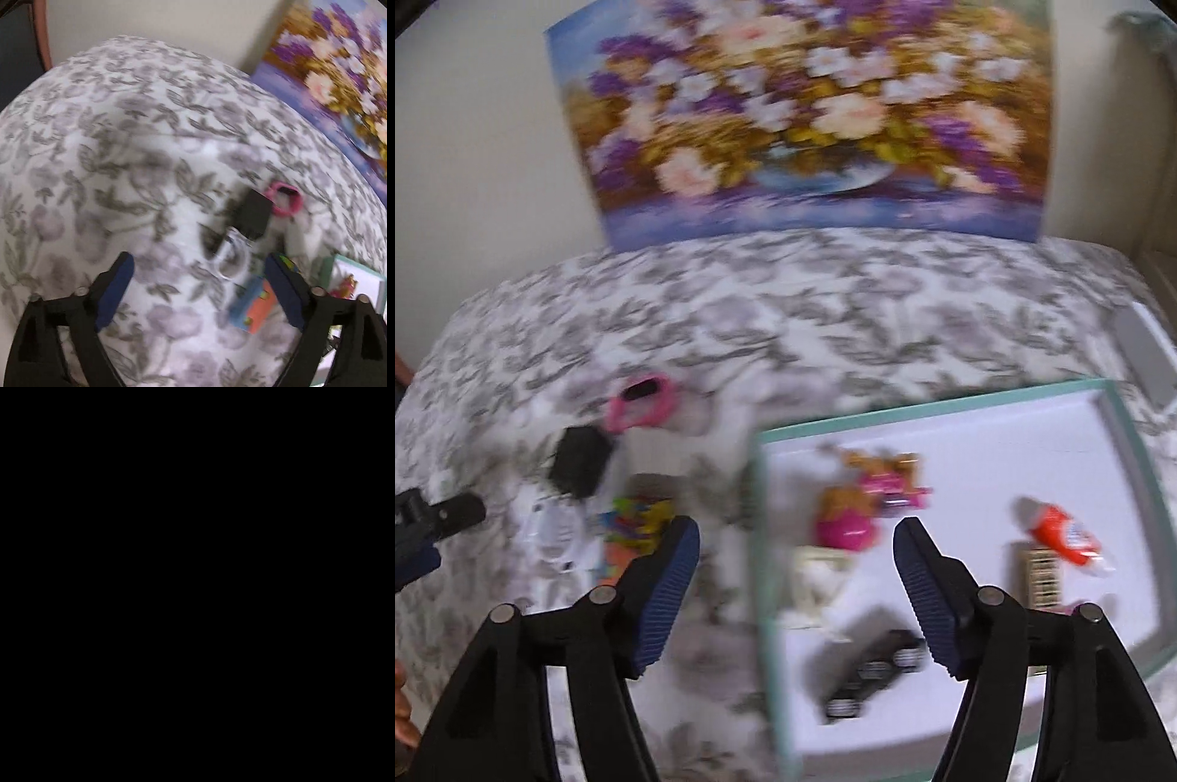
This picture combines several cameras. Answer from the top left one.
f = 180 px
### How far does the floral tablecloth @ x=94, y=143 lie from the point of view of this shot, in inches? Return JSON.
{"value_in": 9.3}

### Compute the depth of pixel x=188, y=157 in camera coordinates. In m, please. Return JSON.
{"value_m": 0.253}

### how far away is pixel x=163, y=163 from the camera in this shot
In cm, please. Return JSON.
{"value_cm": 24.2}

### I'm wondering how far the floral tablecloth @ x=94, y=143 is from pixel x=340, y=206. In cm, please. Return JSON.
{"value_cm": 45.0}

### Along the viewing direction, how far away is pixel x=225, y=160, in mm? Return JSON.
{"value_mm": 263}

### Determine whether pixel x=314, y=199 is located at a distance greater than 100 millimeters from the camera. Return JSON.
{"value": true}

